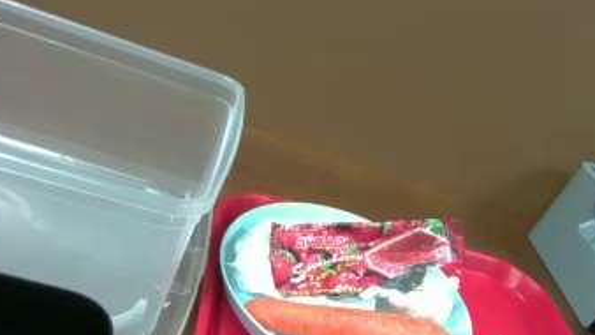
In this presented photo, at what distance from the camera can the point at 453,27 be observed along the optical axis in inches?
22.15

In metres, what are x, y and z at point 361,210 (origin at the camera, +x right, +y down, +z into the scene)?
(0.062, 0.041, 0.542)

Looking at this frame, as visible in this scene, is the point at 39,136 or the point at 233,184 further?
the point at 233,184

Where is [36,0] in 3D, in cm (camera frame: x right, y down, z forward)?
(-24.5, -15.5, 57.1)

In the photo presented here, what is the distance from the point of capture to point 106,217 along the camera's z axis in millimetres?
262

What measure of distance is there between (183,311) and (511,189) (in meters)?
0.445

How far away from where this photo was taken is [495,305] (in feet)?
1.516

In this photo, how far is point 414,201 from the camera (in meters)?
0.596

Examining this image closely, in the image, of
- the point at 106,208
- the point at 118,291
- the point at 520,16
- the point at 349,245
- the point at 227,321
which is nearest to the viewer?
the point at 106,208

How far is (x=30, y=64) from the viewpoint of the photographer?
0.405 m

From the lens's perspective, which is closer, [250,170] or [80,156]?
[80,156]

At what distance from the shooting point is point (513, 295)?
1.595 feet

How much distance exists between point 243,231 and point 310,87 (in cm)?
23.3

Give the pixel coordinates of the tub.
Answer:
(6, 143)

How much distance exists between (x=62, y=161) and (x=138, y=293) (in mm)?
175

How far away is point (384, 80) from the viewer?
1.938ft

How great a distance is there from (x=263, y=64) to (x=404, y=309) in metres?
0.316

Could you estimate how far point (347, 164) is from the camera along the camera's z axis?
2.037 feet
